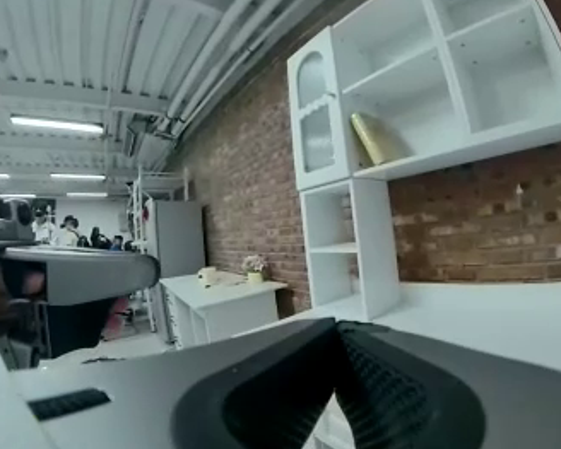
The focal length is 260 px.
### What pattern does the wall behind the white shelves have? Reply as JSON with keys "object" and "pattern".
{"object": "wall", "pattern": "brick"}

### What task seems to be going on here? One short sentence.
A gripper is working near white shelving, possibly to handle something on it.

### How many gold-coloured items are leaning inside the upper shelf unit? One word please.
One

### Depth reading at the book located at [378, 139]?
Approx. 0.81 m.

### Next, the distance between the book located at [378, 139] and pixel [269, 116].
Approx. 1.23 m.

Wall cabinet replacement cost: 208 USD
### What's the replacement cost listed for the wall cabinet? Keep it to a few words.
208 USD

